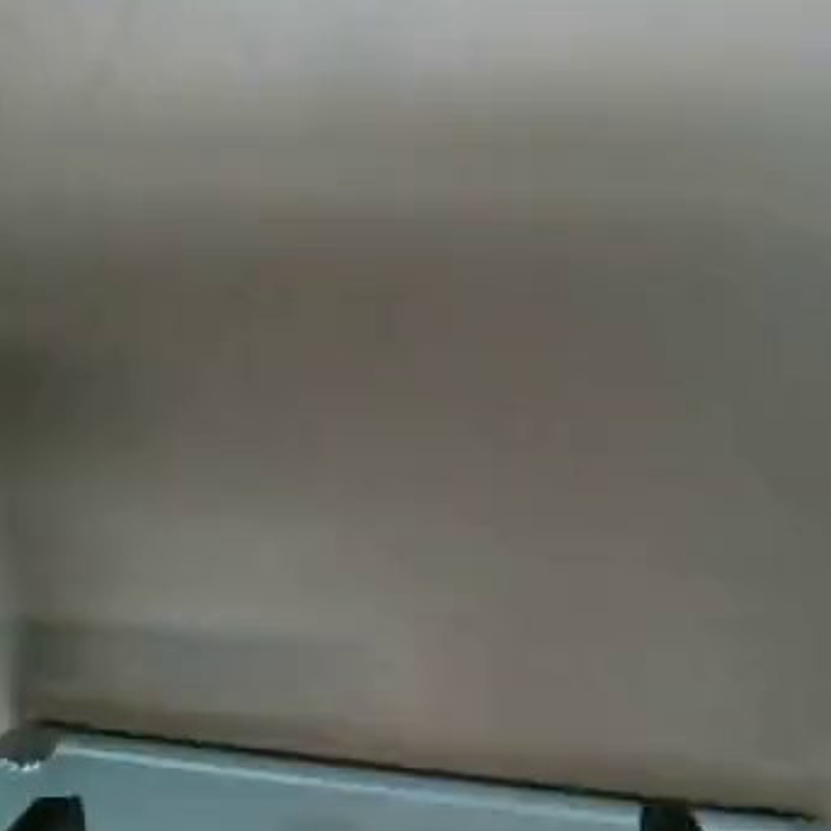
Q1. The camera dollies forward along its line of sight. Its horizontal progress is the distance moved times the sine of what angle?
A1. 21 degrees

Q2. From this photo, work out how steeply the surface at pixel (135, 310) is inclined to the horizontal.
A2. 0 degrees

